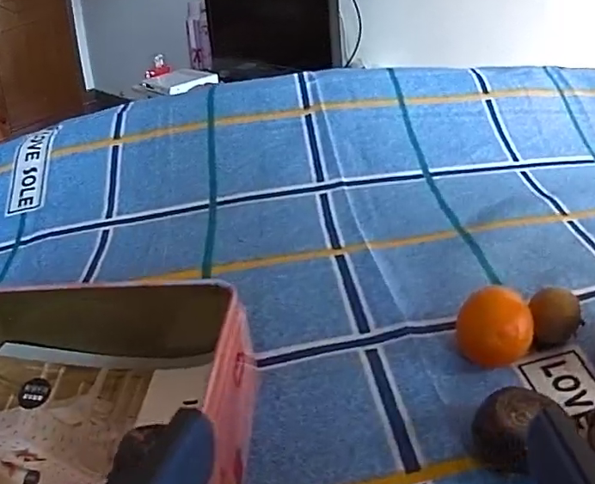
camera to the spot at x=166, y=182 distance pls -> about 38.1 cm
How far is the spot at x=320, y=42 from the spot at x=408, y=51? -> about 28.4 cm
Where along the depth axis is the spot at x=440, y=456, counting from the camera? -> about 17.7 cm
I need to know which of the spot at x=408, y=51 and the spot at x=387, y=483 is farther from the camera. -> the spot at x=408, y=51
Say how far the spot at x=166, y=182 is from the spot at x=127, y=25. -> about 330.6 cm
